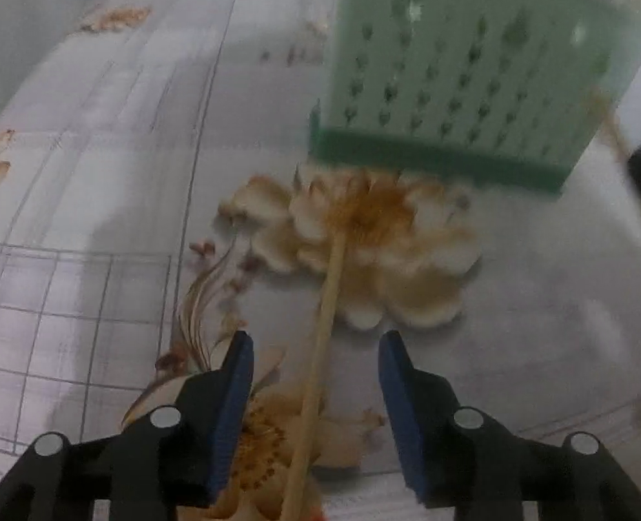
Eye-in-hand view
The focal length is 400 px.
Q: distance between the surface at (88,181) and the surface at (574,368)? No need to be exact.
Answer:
The distance from the surface at (88,181) to the surface at (574,368) is 298 mm.
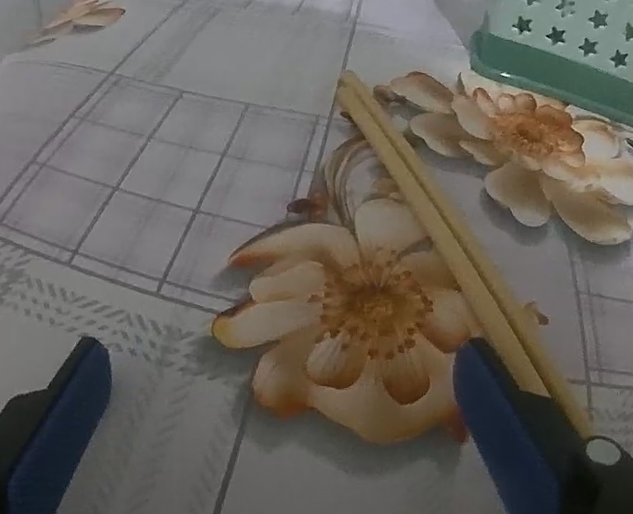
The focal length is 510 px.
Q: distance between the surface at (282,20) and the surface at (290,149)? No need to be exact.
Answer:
The distance from the surface at (282,20) to the surface at (290,149) is 116 mm.
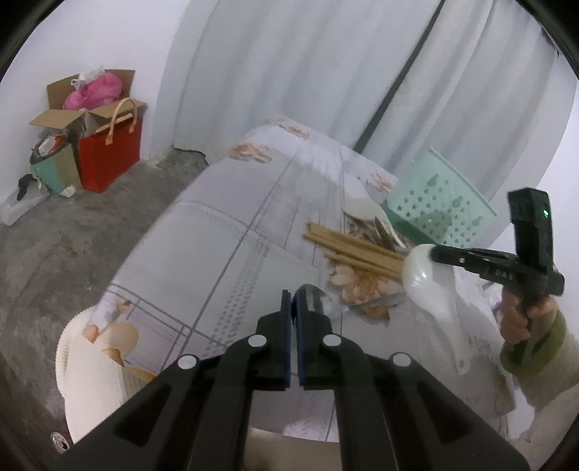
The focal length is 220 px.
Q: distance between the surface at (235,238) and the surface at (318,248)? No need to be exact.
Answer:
The distance from the surface at (235,238) to the surface at (318,248) is 84 mm.
